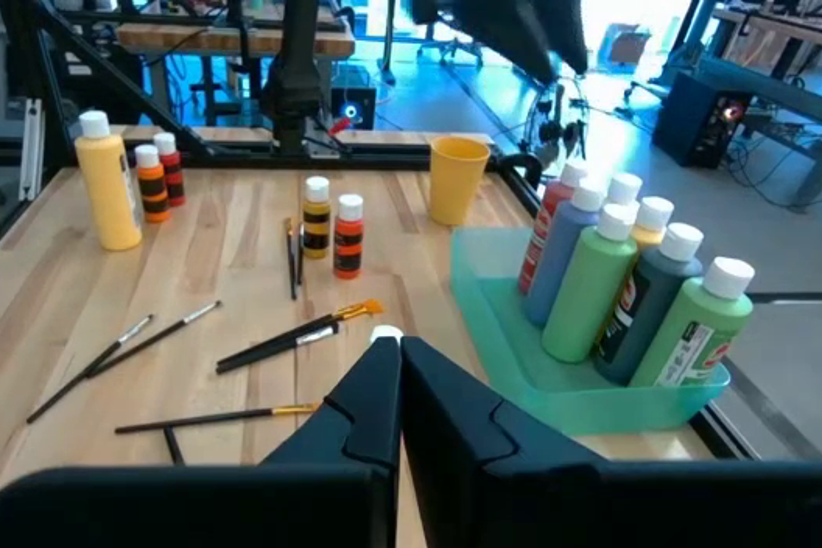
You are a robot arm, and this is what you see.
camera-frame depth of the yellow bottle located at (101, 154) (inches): 21.6
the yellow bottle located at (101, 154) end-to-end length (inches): 6.4
